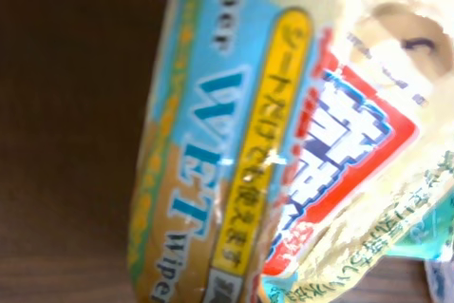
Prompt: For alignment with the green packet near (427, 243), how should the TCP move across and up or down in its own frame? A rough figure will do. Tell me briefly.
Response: Go 0.13 m right and 0.05 m down.

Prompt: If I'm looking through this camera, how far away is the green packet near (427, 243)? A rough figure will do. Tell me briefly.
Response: About 0.18 m from the camera.

